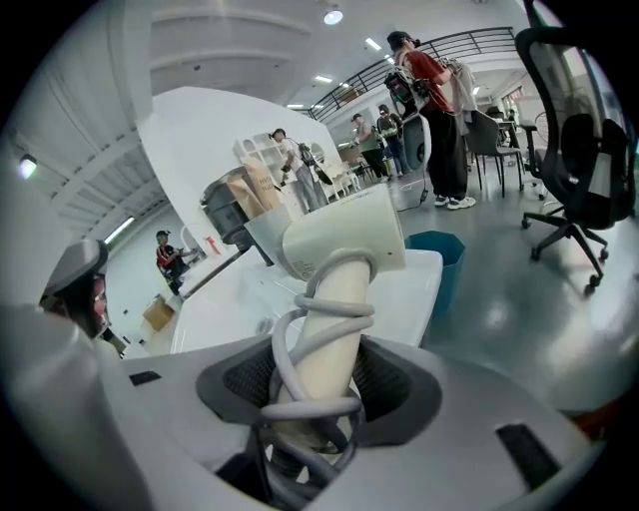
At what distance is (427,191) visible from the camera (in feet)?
3.957

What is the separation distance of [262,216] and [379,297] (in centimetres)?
19.4

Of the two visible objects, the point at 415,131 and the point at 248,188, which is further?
the point at 415,131

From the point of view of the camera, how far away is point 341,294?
0.087 m

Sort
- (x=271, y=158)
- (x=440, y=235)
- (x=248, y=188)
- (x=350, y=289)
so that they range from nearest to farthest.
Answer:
(x=350, y=289) < (x=248, y=188) < (x=440, y=235) < (x=271, y=158)

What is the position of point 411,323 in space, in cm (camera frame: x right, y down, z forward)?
(9.1, 6.5, 12.8)

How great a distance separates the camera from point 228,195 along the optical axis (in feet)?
3.652

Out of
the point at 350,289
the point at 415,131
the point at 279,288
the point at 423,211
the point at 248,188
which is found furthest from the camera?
the point at 423,211

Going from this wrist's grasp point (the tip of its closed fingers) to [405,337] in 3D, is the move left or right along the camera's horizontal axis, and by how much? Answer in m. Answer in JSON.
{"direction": "right", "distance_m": 0.090}

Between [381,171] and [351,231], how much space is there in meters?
3.850

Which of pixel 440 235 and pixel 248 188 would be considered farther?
pixel 440 235

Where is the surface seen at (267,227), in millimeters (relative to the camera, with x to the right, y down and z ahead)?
(-78, -46, 214)

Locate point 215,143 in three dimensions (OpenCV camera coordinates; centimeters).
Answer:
(-166.4, -183.8, 176.2)

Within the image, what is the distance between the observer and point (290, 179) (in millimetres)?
2523

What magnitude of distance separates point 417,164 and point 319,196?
1757 millimetres

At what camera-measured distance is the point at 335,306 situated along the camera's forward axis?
0.080 metres

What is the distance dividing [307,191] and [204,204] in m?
1.524

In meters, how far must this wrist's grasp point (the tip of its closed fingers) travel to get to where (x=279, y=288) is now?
0.217

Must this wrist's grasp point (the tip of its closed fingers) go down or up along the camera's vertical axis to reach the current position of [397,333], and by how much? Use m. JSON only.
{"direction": "down", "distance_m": 0.022}

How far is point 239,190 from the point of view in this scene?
221 millimetres

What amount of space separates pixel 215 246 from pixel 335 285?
50.95 inches

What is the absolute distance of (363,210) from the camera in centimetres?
9.3

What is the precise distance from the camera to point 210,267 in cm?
93.4

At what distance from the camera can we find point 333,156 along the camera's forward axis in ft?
11.835

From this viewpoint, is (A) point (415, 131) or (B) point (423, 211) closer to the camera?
(A) point (415, 131)

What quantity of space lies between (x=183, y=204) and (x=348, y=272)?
1.845 metres

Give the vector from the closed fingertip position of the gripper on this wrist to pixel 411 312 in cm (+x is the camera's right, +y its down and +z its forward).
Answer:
(10.3, 0.4, 3.0)
